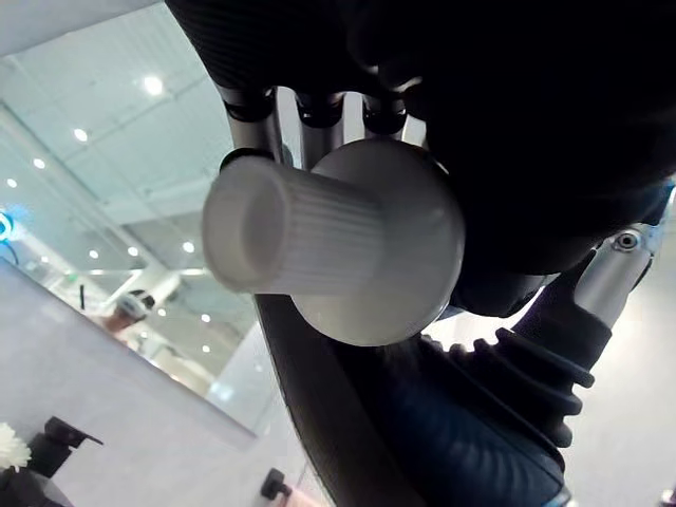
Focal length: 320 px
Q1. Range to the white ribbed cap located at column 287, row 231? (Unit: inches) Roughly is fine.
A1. Roughly 2 inches from the viewpoint.

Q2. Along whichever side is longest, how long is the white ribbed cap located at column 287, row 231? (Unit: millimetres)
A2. I'd put the white ribbed cap located at column 287, row 231 at 36 millimetres.

